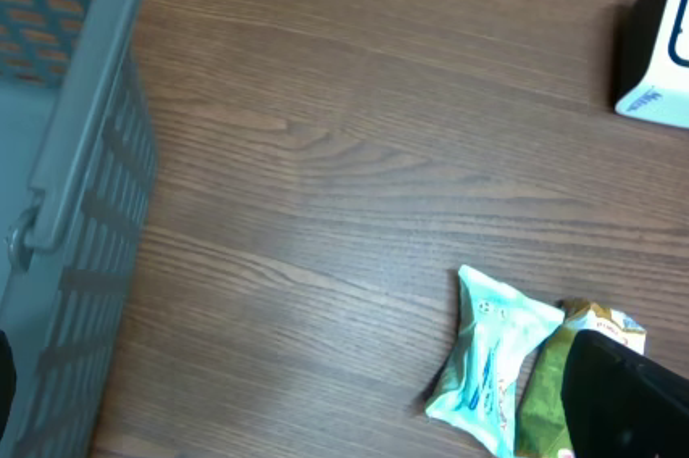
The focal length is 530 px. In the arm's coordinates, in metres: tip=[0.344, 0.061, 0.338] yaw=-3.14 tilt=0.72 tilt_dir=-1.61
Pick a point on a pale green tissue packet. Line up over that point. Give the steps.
Pale green tissue packet: pixel (509, 323)
Where the gripper would land: (259, 326)
Offset right in the picture: about 0.193 m
Offset up in the picture: about 0.006 m
Picture right, in the arm's axes = (cos(yaw), sin(yaw)) = (cos(-3.14), sin(-3.14)) = (-1.000, -0.002)
Picture up, in the arm's axes = (-sin(yaw), cos(yaw)) = (0.002, -1.000)
Move = offset right * picture right + offset up * picture up = 0.193 * (-1.000, -0.002) + 0.006 * (0.002, -1.000) = (-0.193, -0.006) m
Target = tip + move = (0.344, 0.061) + (-0.193, -0.006) = (0.151, 0.055) m
Length of the move = sqrt((-0.193)^2 + (-0.006)^2) = 0.193 m
Lined up before the move (within 0.02 m)? 0.193 >= 0.02, so no
